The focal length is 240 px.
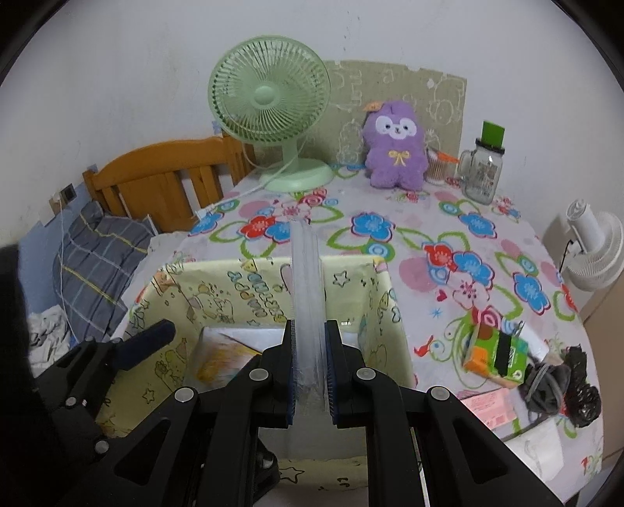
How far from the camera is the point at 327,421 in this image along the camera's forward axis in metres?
0.17

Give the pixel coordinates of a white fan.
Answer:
(594, 249)

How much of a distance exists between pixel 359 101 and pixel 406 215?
326mm

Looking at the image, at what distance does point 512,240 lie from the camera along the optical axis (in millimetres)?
334

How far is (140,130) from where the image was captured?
58.7cm

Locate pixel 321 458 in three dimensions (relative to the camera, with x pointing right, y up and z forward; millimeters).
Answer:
(10, -154, 148)

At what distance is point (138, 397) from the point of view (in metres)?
0.13

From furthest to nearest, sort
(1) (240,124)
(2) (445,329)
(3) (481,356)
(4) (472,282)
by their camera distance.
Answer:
(1) (240,124) → (4) (472,282) → (2) (445,329) → (3) (481,356)

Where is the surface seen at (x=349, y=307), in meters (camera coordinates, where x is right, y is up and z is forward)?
(0.035, -0.036, 0.211)

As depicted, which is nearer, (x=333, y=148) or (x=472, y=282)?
(x=472, y=282)

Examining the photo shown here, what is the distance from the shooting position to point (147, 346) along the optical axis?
12.8cm

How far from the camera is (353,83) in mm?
444

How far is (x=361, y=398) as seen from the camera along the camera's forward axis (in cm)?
7.0

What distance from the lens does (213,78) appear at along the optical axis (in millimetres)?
299

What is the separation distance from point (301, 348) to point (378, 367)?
0.08 meters

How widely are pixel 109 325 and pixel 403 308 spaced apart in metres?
0.82

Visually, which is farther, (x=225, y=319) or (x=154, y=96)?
(x=154, y=96)

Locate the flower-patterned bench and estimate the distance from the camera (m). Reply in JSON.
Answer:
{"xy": [429, 242], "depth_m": 0.340}

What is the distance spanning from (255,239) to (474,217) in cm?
41.6

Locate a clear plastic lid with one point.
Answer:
[306, 281]
